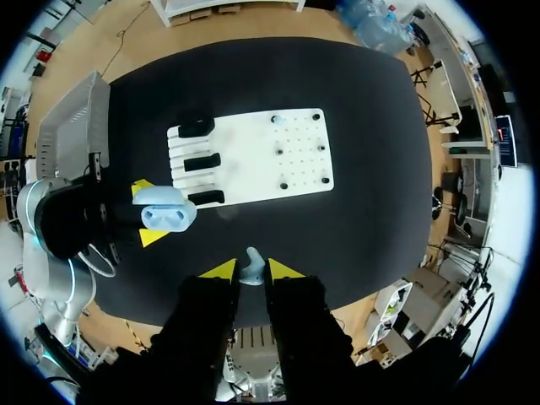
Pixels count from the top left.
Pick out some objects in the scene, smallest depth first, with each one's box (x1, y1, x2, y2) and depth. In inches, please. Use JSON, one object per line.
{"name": "black handle", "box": [184, 153, 221, 172], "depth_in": 10.8}
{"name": "white pegboard", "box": [167, 109, 334, 208], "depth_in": 12.0}

